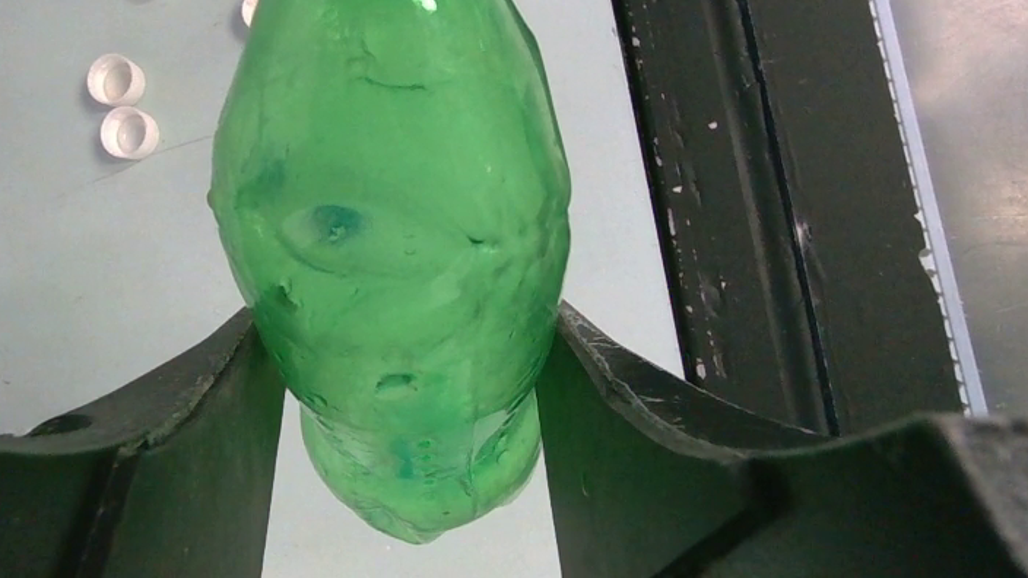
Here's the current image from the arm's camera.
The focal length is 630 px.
To get to the green bottle, must the white bottle cap at [127, 132] move right or left in the picture? -> right
Is the white bottle cap at [127, 132] narrower than a width of 21 mm? (yes/no) -> no
Seen from the camera, does the green bottle appear closer or farther than the white bottle cap at [127, 132]? -> closer
